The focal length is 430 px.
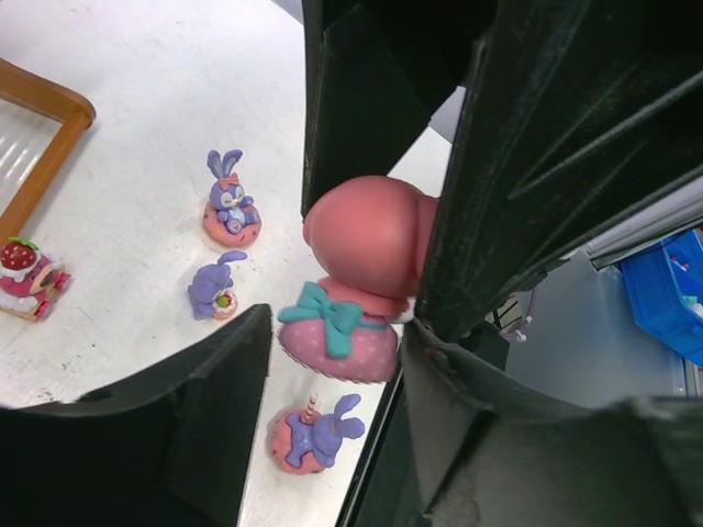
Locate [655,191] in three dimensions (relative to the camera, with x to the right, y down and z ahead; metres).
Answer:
(0.060, -0.015, 0.084)

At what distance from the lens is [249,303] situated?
444mm

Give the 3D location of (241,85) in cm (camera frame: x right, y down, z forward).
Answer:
(-14.3, -24.3, 57.0)

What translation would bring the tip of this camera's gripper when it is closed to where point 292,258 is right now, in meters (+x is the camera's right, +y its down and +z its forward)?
(-0.059, -0.028, 0.343)

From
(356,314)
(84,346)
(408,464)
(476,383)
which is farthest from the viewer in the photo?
(408,464)

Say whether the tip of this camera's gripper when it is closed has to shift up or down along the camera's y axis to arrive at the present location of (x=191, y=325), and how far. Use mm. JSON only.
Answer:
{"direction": "down", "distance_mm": 37}

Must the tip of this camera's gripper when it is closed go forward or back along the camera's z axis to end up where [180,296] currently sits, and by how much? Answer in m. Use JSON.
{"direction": "forward", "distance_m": 0.262}

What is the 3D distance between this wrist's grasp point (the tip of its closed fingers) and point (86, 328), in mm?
306

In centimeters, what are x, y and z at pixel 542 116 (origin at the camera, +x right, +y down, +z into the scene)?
(3.4, -2.6, 7.4)

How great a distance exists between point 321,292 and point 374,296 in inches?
0.57

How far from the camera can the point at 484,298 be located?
0.318ft

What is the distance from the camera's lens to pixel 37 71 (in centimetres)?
43.8

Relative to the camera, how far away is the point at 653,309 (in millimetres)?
754

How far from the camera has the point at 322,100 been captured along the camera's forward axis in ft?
0.421

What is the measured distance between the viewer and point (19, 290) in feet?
1.032

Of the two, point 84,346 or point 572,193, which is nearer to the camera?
point 572,193

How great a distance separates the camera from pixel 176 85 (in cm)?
51.7

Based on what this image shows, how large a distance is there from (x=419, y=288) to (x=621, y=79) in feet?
0.186

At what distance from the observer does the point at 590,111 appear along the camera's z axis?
79 mm

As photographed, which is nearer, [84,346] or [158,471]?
[158,471]

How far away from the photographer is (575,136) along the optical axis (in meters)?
0.081

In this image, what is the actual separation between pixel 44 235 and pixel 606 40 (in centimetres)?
43.6

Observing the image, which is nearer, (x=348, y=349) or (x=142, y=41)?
(x=348, y=349)

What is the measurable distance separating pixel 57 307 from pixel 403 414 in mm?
352

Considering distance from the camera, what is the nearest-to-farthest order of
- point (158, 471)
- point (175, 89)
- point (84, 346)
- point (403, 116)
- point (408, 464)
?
point (158, 471) < point (403, 116) < point (84, 346) < point (408, 464) < point (175, 89)

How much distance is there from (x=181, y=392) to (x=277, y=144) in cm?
51.8
